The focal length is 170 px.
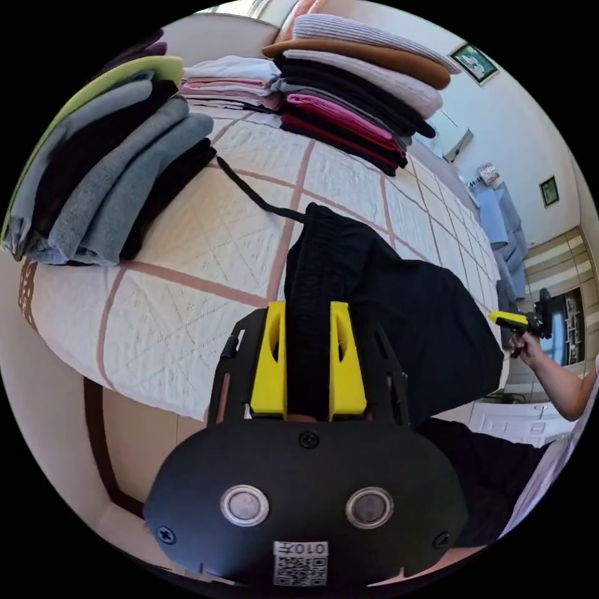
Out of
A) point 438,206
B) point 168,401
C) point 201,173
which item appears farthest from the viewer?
point 438,206

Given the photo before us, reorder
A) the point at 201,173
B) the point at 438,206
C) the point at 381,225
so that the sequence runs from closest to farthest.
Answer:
the point at 201,173 < the point at 381,225 < the point at 438,206

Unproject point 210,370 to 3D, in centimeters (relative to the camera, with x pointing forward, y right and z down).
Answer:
(16.6, -9.9, 6.9)

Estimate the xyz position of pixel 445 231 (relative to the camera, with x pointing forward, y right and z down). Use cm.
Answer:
(41.6, 45.7, -23.7)

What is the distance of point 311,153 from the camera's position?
293mm

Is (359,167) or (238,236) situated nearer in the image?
(238,236)

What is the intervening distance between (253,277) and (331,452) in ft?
0.613

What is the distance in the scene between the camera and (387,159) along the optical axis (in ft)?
1.085

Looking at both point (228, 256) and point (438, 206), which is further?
point (438, 206)

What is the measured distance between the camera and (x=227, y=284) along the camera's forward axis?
0.613 ft

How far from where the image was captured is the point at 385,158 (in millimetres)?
331

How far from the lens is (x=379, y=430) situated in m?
0.047

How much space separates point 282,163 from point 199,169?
0.151 metres

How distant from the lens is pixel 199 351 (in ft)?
0.543

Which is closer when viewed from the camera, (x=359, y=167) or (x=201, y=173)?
(x=201, y=173)

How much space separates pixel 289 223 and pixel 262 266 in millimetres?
79

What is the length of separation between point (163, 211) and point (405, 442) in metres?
0.318

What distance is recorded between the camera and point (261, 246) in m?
0.210

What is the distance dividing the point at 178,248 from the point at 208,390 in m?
0.170

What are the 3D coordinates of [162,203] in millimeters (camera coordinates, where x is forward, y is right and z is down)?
(170, -194, -143)

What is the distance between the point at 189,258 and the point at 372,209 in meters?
0.333

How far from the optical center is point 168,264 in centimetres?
16.7

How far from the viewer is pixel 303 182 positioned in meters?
0.266
